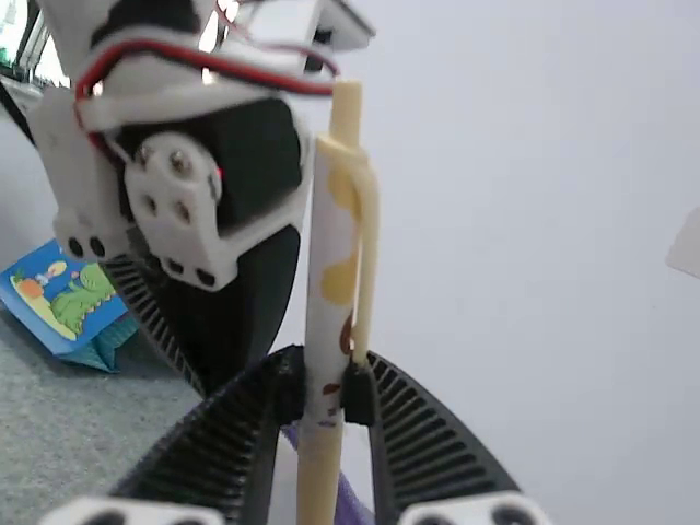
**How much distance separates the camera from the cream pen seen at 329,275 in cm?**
11.2

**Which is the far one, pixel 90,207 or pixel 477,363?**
pixel 477,363

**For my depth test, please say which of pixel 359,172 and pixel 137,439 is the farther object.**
pixel 137,439

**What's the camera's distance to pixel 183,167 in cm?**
14.4

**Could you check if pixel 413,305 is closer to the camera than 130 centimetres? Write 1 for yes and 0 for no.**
1

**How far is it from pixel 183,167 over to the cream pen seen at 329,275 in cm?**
6.3

